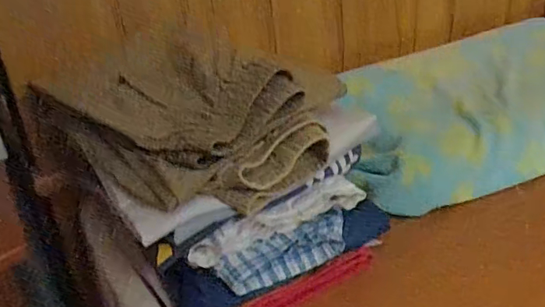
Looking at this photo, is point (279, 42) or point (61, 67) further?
point (279, 42)

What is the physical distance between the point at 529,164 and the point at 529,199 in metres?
0.052

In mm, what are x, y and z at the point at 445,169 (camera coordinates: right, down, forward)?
(217, 20, 652)

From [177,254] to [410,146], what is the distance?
1.040ft

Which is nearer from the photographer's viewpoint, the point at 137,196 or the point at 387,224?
the point at 137,196

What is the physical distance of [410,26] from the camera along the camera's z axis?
0.966 meters

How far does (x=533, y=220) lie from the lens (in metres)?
0.645

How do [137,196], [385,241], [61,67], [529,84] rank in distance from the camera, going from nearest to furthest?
1. [137,196]
2. [385,241]
3. [61,67]
4. [529,84]

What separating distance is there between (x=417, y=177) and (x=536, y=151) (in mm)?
190

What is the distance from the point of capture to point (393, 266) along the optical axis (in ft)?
1.834

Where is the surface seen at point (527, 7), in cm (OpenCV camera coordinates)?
(52.0, -29.8, 106.0)

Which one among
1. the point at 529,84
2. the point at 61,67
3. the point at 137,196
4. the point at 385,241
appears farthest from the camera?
the point at 529,84

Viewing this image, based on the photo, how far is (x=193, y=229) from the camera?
48.7 centimetres

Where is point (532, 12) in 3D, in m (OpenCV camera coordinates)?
(0.532, -0.290, 1.066)

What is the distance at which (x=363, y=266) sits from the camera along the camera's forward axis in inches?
21.72

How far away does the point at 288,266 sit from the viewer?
1.724 feet

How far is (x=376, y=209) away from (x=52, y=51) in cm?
44.4

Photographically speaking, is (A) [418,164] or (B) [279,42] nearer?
(A) [418,164]

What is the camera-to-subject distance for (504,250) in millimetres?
608

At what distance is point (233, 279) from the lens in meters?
0.495

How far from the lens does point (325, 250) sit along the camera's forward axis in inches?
21.22

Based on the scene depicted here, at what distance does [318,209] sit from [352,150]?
3.28 inches

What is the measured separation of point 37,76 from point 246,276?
357 mm
